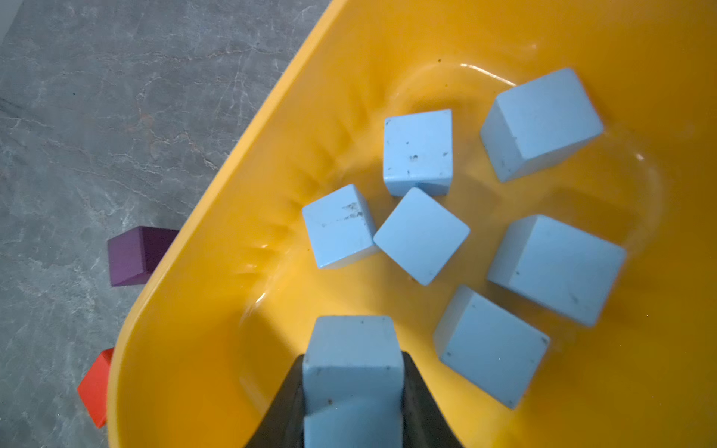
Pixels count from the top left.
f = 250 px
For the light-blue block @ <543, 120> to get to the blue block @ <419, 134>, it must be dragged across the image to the left.
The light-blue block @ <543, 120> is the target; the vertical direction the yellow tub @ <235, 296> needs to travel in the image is up.
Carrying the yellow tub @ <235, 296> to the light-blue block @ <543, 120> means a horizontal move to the right in the frame.
